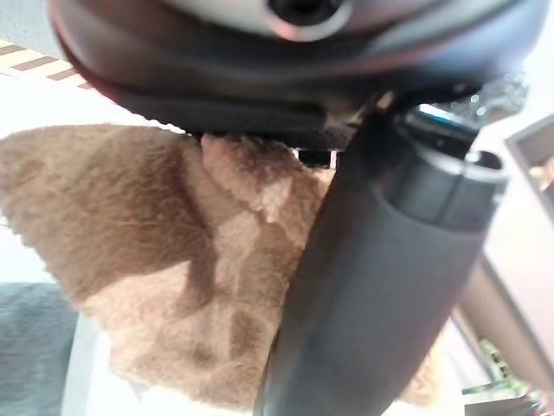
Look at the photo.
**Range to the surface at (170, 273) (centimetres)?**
Looks like 8.6 centimetres.

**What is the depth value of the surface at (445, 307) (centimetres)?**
Roughly 5.3 centimetres.

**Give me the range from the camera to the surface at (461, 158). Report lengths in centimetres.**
About 4.7 centimetres from the camera.

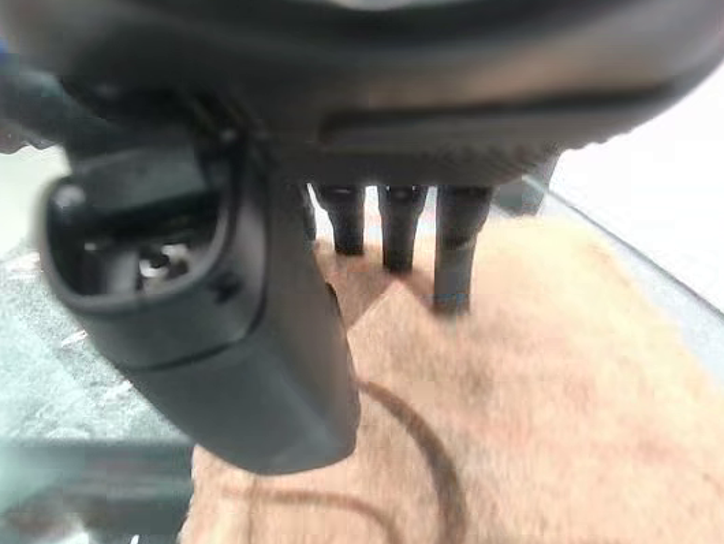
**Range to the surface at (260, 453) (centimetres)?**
Looks like 7.3 centimetres.

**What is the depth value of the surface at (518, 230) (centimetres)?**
Roughly 19.9 centimetres.

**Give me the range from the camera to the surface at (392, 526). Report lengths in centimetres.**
About 11.2 centimetres from the camera.

